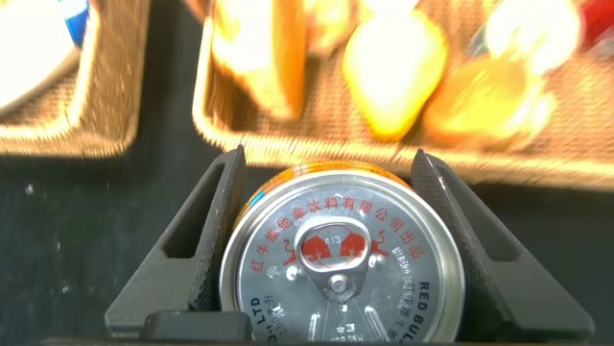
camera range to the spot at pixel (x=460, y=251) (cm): 8.7
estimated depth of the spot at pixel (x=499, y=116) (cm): 20.4
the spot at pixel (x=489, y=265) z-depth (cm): 7.7
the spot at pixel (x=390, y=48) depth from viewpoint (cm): 22.3
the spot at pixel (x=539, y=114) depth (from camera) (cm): 19.8
